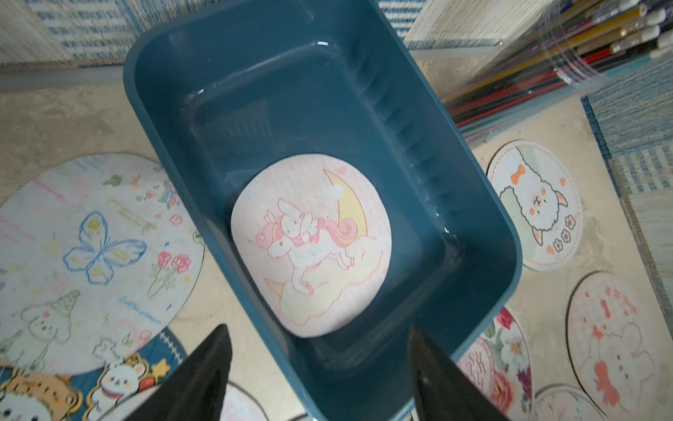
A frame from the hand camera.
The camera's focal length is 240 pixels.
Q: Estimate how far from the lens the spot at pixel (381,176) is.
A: Looks like 283 mm.
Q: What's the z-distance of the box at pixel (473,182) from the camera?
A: It's about 241 mm away.
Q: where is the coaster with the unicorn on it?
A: it's lying inside the dark blue bin.
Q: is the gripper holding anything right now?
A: no, the gripper's fingers are open with nothing held between them.
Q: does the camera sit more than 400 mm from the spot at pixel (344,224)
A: no
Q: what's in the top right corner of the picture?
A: a clear container full of pencils or similar thin sticks.
